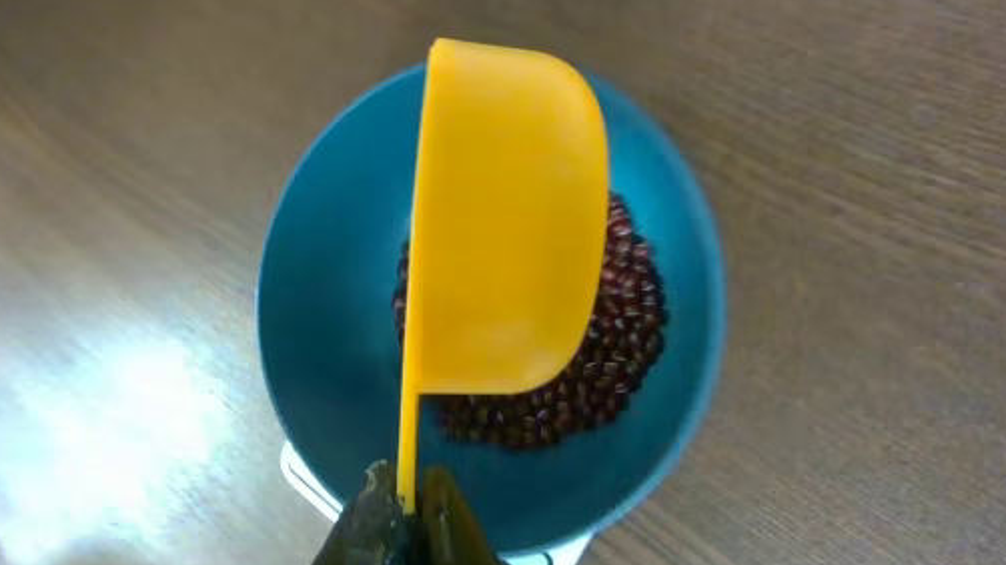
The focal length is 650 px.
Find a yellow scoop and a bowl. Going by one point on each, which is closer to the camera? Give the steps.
Yellow scoop: at (510, 177), depth: about 10.2 cm
Bowl: at (550, 495), depth: about 23.2 cm
Compare the depths: 10.2 < 23.2
Closer: yellow scoop
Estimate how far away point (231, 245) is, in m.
0.407
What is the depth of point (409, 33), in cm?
36.5
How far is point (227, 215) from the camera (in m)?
0.411
